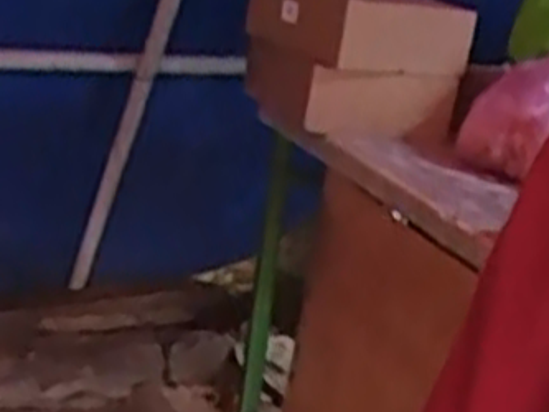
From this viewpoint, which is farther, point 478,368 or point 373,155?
point 373,155

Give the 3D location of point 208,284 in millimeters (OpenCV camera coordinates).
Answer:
(-169, 201, 2859)

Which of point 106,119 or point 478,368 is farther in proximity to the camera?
point 106,119

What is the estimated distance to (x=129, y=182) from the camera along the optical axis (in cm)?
268.4

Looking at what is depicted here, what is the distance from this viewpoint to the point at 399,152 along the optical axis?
175.4 cm

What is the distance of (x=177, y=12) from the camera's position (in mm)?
2376

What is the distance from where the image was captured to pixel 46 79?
88.47 inches

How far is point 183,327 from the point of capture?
9.175 feet

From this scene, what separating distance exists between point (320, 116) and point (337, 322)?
32.6cm

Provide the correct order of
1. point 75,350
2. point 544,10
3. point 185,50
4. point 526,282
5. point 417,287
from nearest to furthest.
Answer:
point 526,282
point 417,287
point 544,10
point 185,50
point 75,350

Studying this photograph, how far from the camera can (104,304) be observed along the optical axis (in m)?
2.78

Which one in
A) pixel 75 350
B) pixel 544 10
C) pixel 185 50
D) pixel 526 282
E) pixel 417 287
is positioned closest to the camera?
pixel 526 282

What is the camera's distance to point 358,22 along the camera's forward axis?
1.75 metres

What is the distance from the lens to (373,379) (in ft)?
5.56

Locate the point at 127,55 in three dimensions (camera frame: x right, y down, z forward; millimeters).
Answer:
(-317, -325, 2456)

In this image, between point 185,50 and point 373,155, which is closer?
point 373,155

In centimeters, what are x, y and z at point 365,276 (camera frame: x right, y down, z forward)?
(13.7, 10.6, 167.3)

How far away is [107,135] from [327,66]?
1033 mm

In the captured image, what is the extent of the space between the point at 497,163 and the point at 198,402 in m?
1.33

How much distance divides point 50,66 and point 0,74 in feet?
0.45

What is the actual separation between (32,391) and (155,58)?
2.759 feet

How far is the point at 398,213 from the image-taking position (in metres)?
1.62

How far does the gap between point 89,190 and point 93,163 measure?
0.340ft
